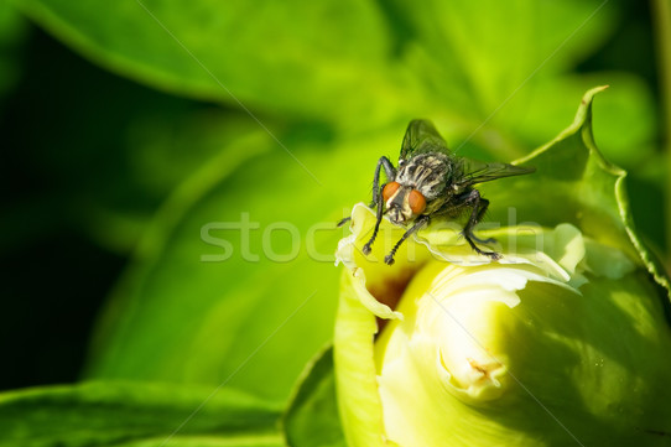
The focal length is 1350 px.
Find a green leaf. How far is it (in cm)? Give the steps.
Pixel: (245, 281)
Opposite edges: (136, 378), (396, 130)
Size in the image = √((396 - 136)² + (378 - 130)²) = 359 px
Real size ≈ 3.4 cm
Depth = focal length × real size / size in the image = 1350 × 3.4 / 359 = 12.8 cm
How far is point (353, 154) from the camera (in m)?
0.129
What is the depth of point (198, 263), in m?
0.131
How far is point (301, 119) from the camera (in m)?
0.131
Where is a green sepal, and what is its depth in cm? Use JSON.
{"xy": [581, 201], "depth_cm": 9.4}
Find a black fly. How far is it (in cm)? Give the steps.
Pixel: (432, 185)
Opposite edges: (338, 224), (534, 170)
Size in the image = √((534 - 338)² + (224 - 170)²) = 203 px
Real size ≈ 1.5 cm
Depth = focal length × real size / size in the image = 1350 × 1.5 / 203 = 10.0 cm
